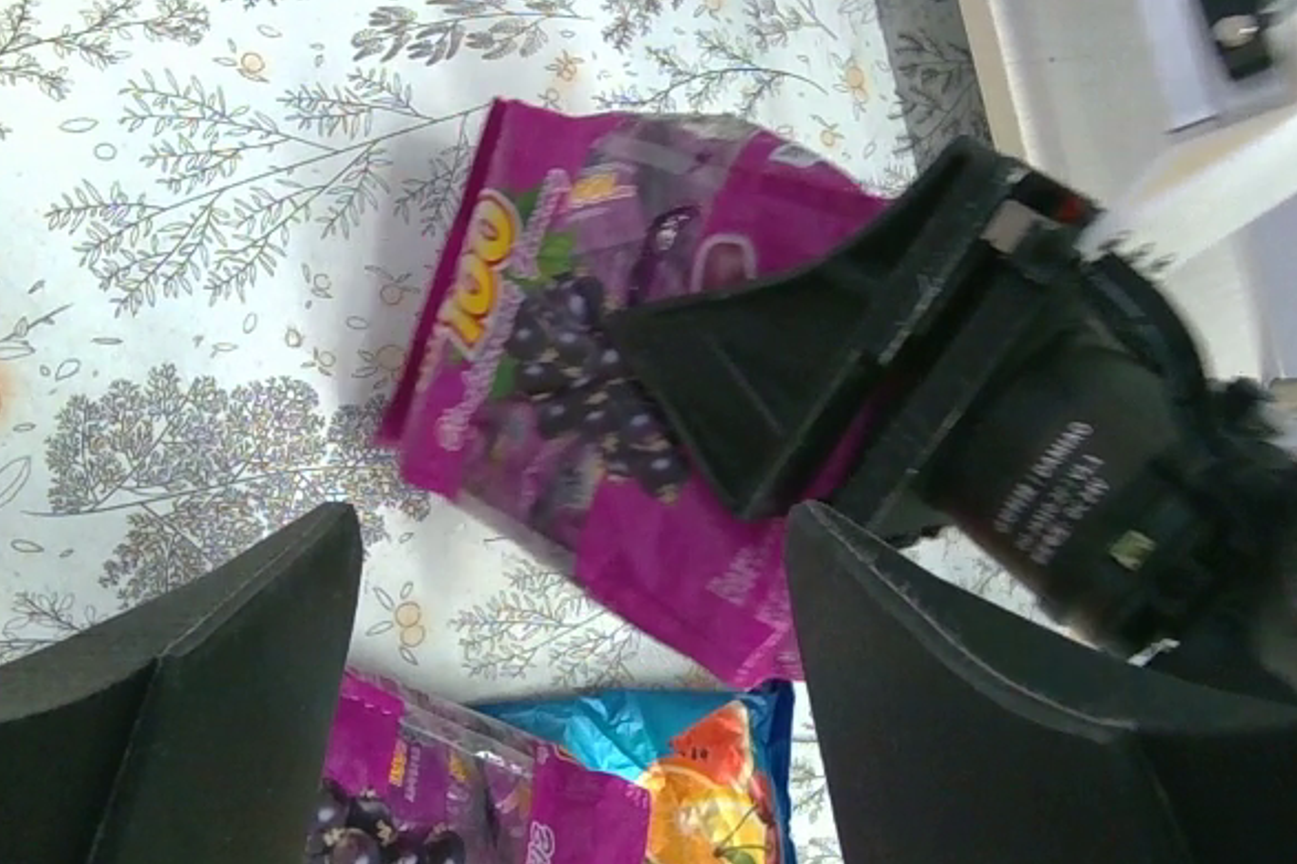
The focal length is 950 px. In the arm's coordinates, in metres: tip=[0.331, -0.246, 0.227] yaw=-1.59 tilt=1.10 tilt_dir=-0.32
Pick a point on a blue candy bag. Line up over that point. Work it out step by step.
Blue candy bag: at (699, 745)
Spot straight below the gripper: (273, 520)
Offset right in the picture: about 0.163 m
Offset up in the picture: about -0.087 m
Picture right, in the arm's axes = (cos(yaw), sin(yaw)) = (cos(-1.59), sin(-1.59)) = (-0.019, -1.000)
Picture up, in the arm's axes = (-sin(yaw), cos(yaw)) = (1.000, -0.019)
Move = offset right * picture right + offset up * picture up = 0.163 * (-0.019, -1.000) + (-0.087) * (1.000, -0.019) = (-0.090, -0.161) m
Goal = tip + move = (0.331, -0.246) + (-0.090, -0.161) = (0.241, -0.407) m
Distance to move = sqrt((-0.090)^2 + (-0.161)^2) = 0.184 m
Lined up before the move (within 0.02 m)? 0.184 >= 0.02, so no
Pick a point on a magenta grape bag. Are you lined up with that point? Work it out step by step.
Magenta grape bag: at (628, 206)
Spot straight below the gripper: (273, 520)
Offset right in the picture: about 0.065 m
Offset up in the picture: about 0.087 m
Picture right, in the arm's axes = (cos(yaw), sin(yaw)) = (cos(-1.59), sin(-1.59)) = (-0.019, -1.000)
Picture up, in the arm's axes = (-sin(yaw), cos(yaw)) = (1.000, -0.019)
Move = offset right * picture right + offset up * picture up = 0.065 * (-0.019, -1.000) + 0.087 * (1.000, -0.019) = (0.086, -0.067) m
Goal = tip + move = (0.331, -0.246) + (0.086, -0.067) = (0.417, -0.313) m
Distance to move = sqrt(0.086^2 + (-0.067)^2) = 0.109 m
Lined up (within 0.02 m)? 0.109 >= 0.02, so no
